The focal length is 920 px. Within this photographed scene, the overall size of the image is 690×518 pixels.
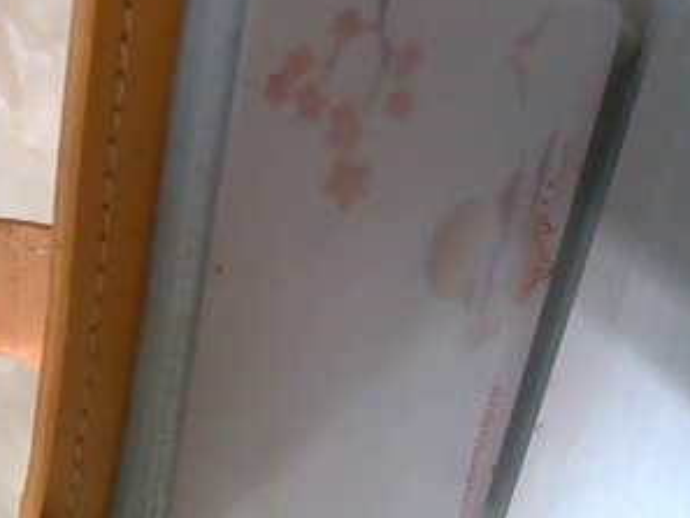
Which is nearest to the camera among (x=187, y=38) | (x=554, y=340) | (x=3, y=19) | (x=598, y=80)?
(x=187, y=38)

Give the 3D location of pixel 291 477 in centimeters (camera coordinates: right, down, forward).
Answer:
(-0.6, 2.4, 10.1)

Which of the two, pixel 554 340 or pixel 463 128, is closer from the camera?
pixel 463 128

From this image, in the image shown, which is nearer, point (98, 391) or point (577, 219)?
point (98, 391)

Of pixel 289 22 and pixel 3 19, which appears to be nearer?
pixel 289 22

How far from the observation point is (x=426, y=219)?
0.096 m

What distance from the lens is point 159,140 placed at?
0.077 metres

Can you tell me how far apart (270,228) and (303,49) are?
17 millimetres

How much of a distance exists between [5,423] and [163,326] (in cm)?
18.5

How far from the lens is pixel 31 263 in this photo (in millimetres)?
93

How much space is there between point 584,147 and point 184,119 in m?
0.054

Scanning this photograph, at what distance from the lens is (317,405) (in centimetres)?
9.8

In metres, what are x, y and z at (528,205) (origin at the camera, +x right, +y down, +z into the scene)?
(0.020, -0.006, 0.107)

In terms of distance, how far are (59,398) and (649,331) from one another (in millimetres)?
75

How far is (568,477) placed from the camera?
13.4 centimetres

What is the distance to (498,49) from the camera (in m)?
0.093

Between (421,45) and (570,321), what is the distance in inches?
2.17

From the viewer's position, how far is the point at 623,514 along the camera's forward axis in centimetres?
12.8

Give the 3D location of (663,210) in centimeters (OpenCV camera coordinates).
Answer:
(3.9, -0.6, 11.7)

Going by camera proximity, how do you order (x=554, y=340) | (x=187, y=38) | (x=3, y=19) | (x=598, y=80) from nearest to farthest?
(x=187, y=38)
(x=598, y=80)
(x=554, y=340)
(x=3, y=19)

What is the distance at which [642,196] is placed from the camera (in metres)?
0.118

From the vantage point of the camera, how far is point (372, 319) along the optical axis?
0.098m
